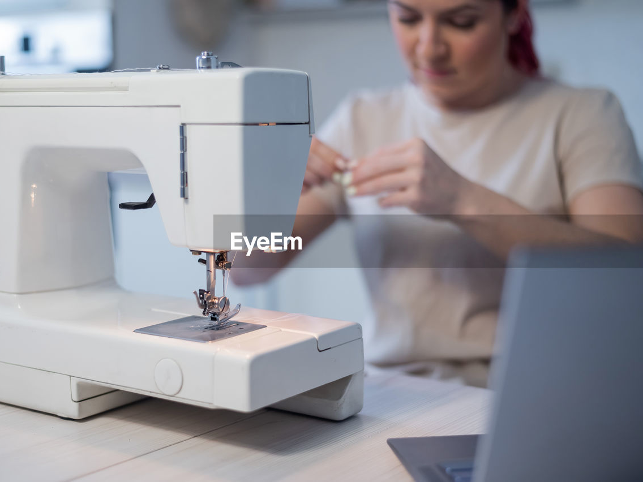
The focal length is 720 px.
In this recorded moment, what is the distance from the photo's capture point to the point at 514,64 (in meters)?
1.50

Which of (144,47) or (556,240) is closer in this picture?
(556,240)

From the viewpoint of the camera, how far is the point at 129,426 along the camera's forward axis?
766 millimetres

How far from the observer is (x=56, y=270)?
0.88 metres

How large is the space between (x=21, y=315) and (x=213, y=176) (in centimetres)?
30

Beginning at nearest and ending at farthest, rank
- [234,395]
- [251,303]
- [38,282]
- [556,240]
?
1. [234,395]
2. [38,282]
3. [556,240]
4. [251,303]

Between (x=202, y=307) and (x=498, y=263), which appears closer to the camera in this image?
(x=202, y=307)

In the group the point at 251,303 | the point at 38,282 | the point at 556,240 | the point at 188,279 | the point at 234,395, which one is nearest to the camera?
the point at 234,395

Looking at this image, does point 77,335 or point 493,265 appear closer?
point 77,335

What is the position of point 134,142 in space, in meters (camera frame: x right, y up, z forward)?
(-0.20, 0.10, 0.76)

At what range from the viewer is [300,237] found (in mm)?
1560

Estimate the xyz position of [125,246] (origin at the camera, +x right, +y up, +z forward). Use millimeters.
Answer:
(-646, -18, 2356)

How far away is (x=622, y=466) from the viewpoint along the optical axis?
0.47 m

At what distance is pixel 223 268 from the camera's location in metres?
0.77

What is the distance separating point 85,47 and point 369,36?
43.1 inches

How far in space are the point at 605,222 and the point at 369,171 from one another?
46cm

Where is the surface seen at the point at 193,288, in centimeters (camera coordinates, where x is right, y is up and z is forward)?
(-43, -16, 240)

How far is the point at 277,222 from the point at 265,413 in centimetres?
23

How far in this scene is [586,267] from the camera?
0.41m

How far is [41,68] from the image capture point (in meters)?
2.44

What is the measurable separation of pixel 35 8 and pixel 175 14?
491 mm

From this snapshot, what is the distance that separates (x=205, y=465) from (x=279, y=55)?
2.61 m

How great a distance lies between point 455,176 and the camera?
1174 millimetres
